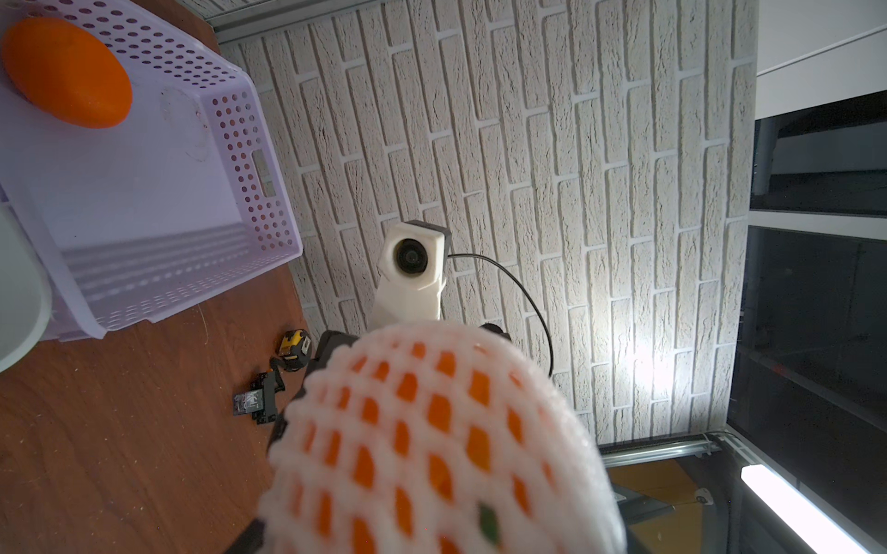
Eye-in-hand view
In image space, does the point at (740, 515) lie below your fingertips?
Yes.
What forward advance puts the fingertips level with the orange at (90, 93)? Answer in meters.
The orange at (90, 93): 0.235 meters.
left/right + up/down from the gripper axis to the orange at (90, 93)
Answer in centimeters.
It's 28.6 centimeters to the left and 10.6 centimeters up.
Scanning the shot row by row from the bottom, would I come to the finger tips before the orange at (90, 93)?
Yes.
